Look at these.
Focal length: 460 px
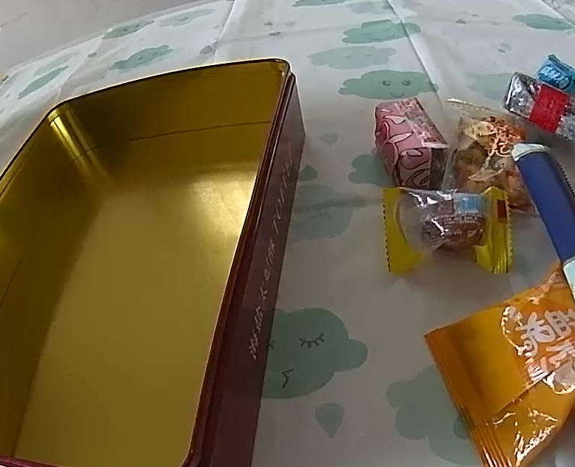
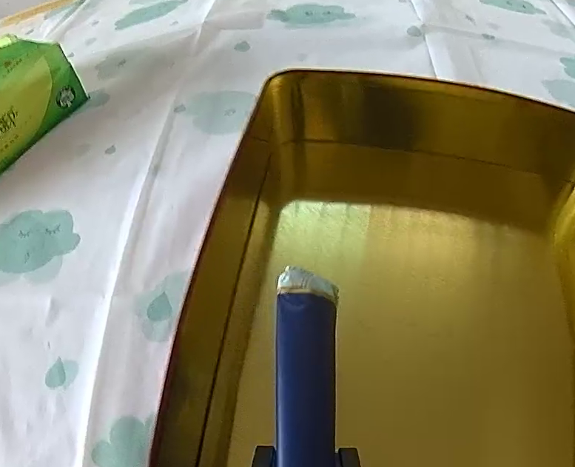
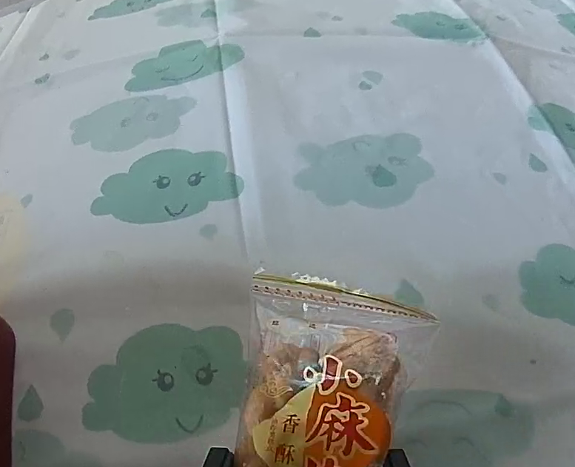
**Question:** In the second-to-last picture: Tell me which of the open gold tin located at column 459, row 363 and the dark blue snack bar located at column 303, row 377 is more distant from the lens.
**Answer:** It would be the open gold tin.

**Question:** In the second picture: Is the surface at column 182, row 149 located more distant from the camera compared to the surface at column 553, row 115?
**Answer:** Yes

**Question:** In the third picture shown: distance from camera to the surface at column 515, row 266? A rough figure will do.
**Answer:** 18 centimeters, roughly.

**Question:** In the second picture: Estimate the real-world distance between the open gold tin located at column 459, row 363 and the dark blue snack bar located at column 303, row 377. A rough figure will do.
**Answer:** It comes to 9 centimeters.

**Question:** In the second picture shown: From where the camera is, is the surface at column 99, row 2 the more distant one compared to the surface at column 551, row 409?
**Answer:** Yes

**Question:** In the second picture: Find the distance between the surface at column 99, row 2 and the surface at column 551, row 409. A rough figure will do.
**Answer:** They're about 54 centimeters apart.

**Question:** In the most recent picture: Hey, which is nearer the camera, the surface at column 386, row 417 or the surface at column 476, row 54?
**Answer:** That would be the surface at column 386, row 417.

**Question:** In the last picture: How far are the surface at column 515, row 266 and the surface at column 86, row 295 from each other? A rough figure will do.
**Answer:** approx 18 centimeters

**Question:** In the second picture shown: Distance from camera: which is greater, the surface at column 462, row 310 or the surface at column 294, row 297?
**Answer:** Looks like the surface at column 462, row 310.

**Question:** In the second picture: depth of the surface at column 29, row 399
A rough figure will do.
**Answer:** The surface at column 29, row 399 sits about 18 centimeters away.

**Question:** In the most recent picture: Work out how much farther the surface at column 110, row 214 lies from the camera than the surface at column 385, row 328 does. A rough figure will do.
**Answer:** Looks like 7 centimeters.

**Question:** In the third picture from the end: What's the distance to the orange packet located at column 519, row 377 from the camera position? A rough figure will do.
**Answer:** Depth: 14 centimeters.

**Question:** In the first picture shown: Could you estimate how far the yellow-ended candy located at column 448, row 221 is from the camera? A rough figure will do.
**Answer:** The camera is 19 centimeters from the yellow-ended candy located at column 448, row 221.

